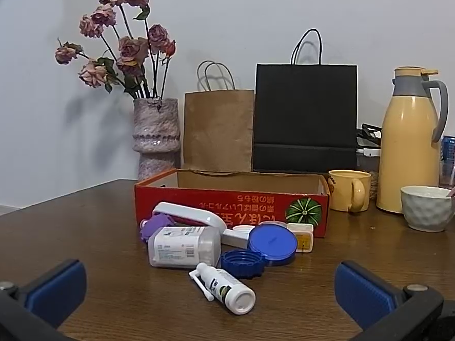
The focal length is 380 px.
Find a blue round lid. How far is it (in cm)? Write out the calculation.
Pixel: (273, 244)
Endpoints: (253, 228), (293, 257)
Size in pixels = √((293 − 253)² + (257 − 228)²) = 49 px
True size ≈ 6.7 cm
Distance = focal length × true size / size in pixels = 380 × 6.7 / 49 = 52.0 cm
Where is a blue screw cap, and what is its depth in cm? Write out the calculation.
Pixel: (243, 263)
Endpoints: (220, 264), (267, 264)
Size in pixels = 267 − 220 = 47 px
True size ≈ 5.9 cm
Distance = focal length × true size / size in pixels = 380 × 5.9 / 47 = 47.7 cm
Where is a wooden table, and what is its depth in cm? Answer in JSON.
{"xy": [314, 285], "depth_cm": 42.4}
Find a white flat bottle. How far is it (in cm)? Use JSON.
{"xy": [183, 247], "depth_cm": 46.8}
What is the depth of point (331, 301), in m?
0.38
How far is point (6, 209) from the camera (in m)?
1.38
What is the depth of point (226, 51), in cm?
104.8
